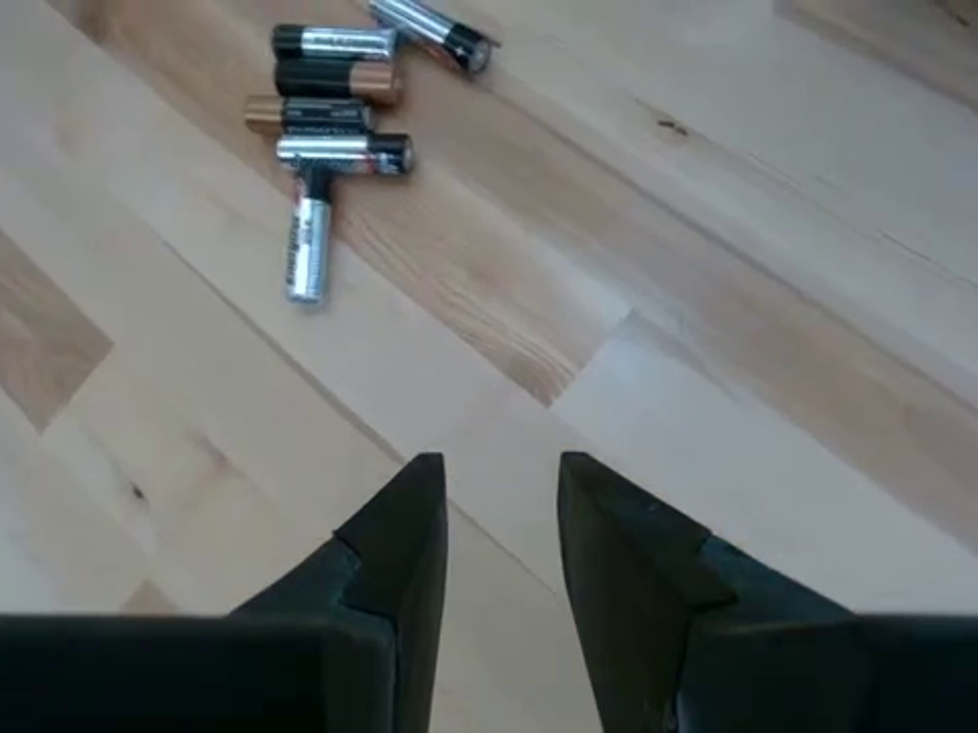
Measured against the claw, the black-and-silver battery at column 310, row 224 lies left.
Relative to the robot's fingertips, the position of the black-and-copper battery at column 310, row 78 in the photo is higher.
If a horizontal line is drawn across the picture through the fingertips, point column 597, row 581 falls below it.
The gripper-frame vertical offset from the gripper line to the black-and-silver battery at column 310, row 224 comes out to 2 cm up.
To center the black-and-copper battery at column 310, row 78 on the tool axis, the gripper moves 6 cm left and 7 cm up.
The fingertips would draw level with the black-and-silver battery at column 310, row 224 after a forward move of 14 cm.
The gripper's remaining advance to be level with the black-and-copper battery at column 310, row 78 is 17 cm.
